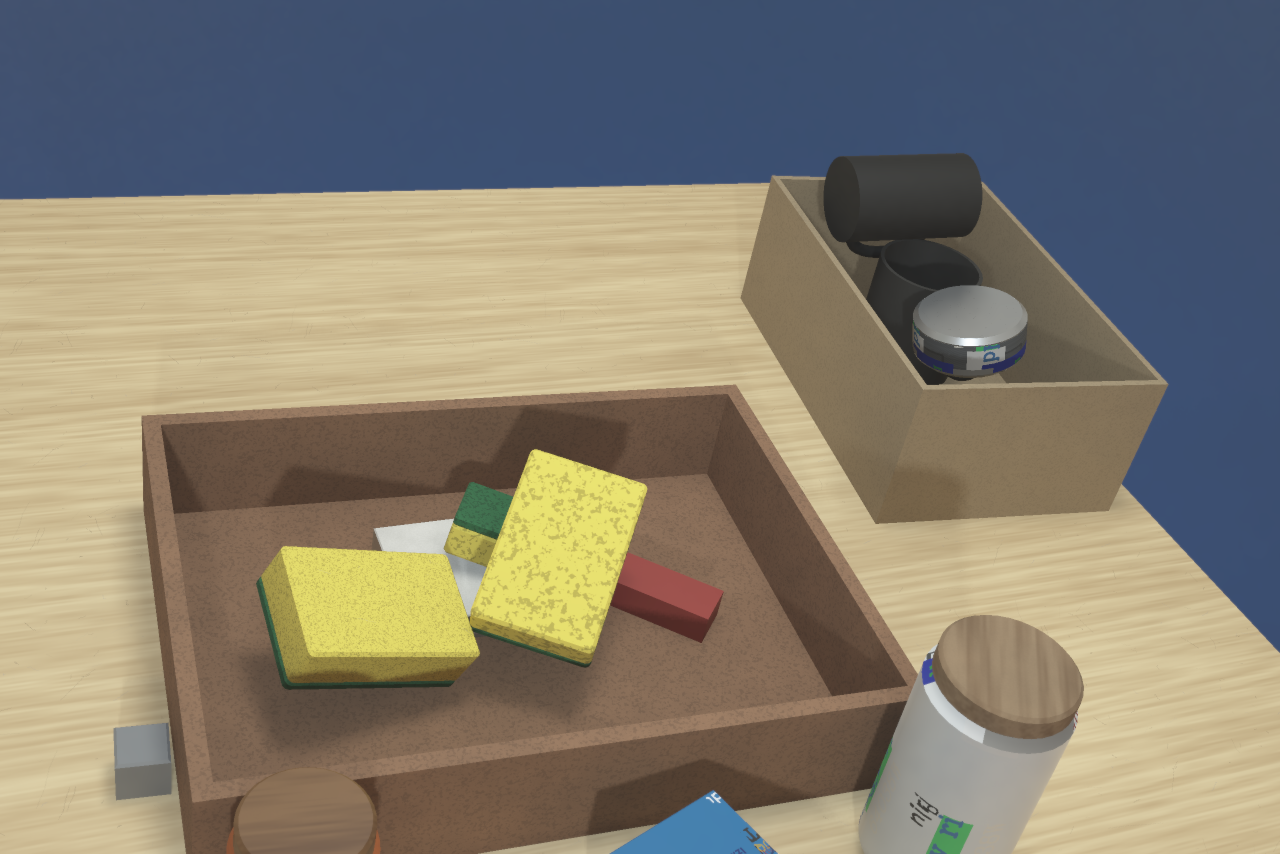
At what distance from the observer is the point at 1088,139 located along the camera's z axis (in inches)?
166.54

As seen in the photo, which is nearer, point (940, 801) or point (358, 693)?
point (940, 801)

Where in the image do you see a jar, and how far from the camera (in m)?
(974, 742), 0.743 m

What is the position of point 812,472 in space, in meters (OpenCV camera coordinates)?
(0.129, 0.034, 1.121)

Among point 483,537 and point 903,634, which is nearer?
point 483,537

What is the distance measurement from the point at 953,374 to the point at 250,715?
22.44 inches

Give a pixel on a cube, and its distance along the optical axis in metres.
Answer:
(142, 761), 0.769 metres

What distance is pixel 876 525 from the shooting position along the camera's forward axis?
108.3 centimetres

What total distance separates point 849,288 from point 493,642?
39.2 centimetres

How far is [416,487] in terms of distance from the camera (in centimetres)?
100.9

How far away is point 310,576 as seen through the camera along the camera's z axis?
817mm

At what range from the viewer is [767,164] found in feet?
12.217

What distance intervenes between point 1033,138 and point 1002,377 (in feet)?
10.138

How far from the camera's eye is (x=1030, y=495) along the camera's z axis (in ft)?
3.651

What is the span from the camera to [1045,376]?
1.214 m

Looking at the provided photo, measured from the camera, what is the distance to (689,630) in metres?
0.946

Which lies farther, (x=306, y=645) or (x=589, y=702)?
(x=589, y=702)

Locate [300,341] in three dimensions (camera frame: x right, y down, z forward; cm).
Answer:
(-25.8, -6.5, 113.8)

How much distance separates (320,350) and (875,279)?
44.4cm
